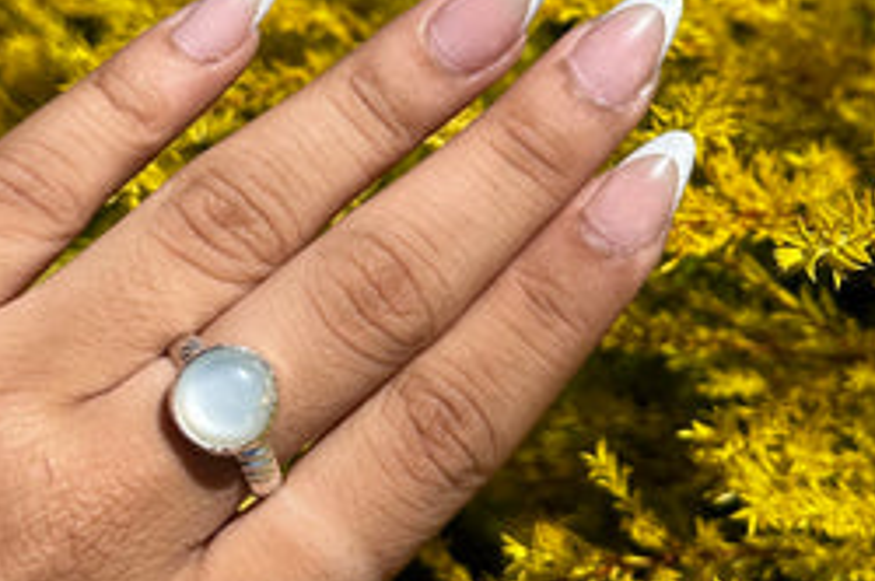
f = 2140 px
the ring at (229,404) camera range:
27 cm
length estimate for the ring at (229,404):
2 cm
